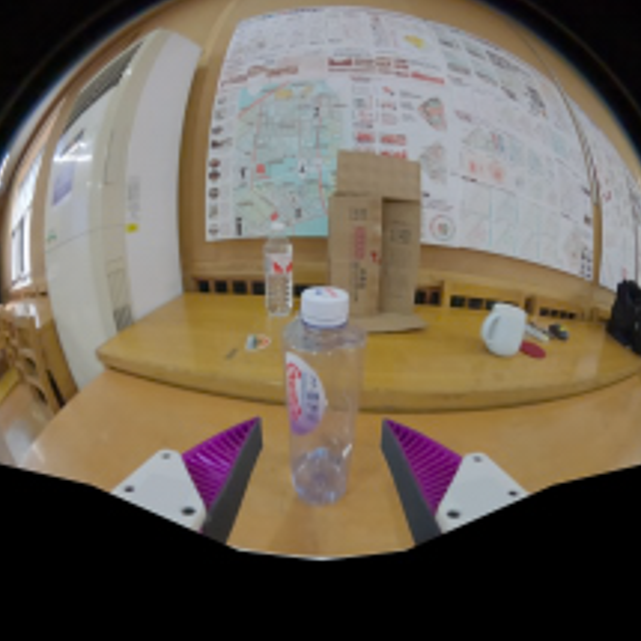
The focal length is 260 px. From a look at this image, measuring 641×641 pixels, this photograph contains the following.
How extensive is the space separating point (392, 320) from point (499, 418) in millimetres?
351

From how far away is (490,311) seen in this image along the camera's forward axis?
30.90 inches

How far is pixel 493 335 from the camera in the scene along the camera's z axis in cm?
45.7

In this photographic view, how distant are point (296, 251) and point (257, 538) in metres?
0.773

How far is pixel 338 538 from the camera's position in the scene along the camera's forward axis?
197mm

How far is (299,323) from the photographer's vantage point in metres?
0.185

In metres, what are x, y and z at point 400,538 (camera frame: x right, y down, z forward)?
(0.085, 0.229, 0.189)

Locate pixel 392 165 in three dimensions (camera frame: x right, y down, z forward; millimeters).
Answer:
(167, -366, 519)

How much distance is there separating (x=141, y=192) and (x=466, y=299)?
109.6 cm

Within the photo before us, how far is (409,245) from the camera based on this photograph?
2.002 feet

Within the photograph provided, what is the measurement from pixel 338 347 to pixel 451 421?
310mm

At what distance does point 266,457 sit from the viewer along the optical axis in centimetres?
30.5

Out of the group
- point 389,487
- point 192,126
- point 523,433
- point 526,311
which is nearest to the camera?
point 389,487

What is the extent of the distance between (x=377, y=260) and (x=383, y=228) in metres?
0.098

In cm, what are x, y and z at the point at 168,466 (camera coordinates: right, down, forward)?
(-6.4, 6.0, 8.1)

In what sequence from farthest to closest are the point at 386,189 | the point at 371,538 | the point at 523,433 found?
the point at 386,189, the point at 523,433, the point at 371,538

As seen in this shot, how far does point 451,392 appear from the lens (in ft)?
1.204

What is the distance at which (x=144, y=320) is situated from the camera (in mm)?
615

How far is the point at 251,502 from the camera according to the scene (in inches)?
9.31

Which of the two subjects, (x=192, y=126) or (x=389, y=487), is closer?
(x=389, y=487)

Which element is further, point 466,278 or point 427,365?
point 466,278

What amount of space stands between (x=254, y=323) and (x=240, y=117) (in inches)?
28.13
